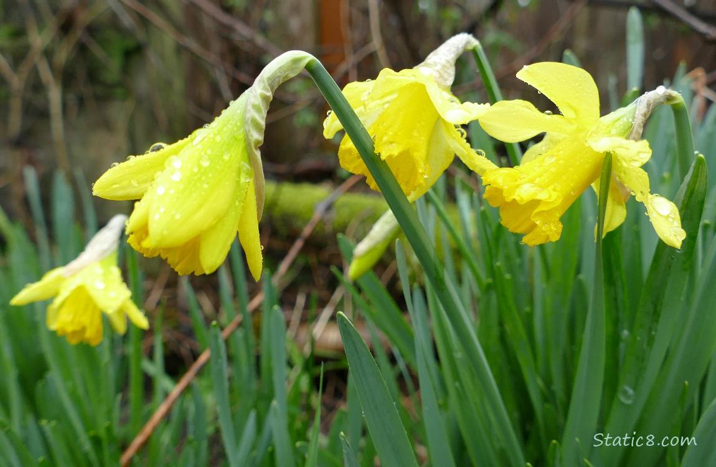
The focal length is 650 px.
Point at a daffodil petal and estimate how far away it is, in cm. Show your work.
Pixel: (196, 187)
Opposite edges: (153, 246), (239, 122)
Size in pixels = √((239 - 153)² + (246 - 122)²) = 151 px
Actual size ≈ 5.0 cm
Distance = focal length × actual size / size in pixels = 650 × 5.0 / 151 = 21.5 cm
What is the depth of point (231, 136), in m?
0.224
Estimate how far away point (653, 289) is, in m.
0.255
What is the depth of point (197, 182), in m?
0.218
